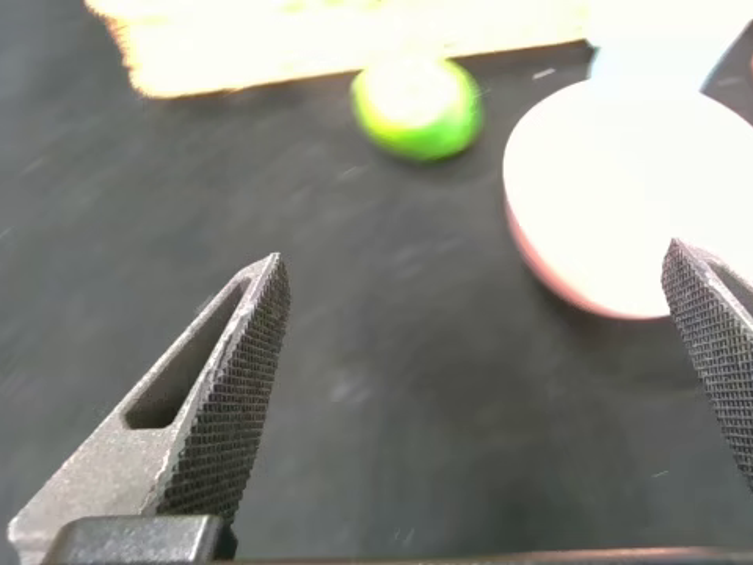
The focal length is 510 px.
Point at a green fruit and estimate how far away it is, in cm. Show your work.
Location: (418, 109)
Edge pixels: (416, 58), (416, 159)
Apparent size = 159 - 58 = 101 px
Real size ~ 6.4 cm
Depth = focal length * real size / apparent size = 510 * 6.4 / 101 = 32.3 cm
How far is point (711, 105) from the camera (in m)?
0.297
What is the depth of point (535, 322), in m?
0.311
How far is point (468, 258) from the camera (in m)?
0.329
